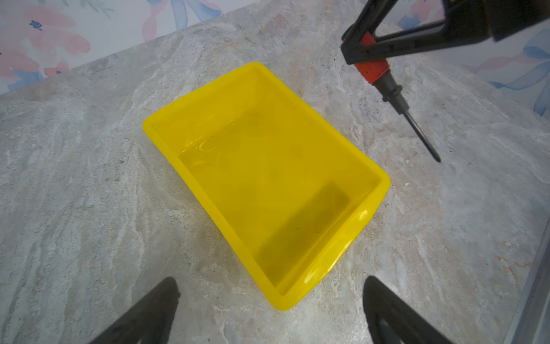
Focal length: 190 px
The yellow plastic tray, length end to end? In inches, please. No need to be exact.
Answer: 10
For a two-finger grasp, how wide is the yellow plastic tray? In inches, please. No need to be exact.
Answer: 7
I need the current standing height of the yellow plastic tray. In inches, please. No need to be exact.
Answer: 3
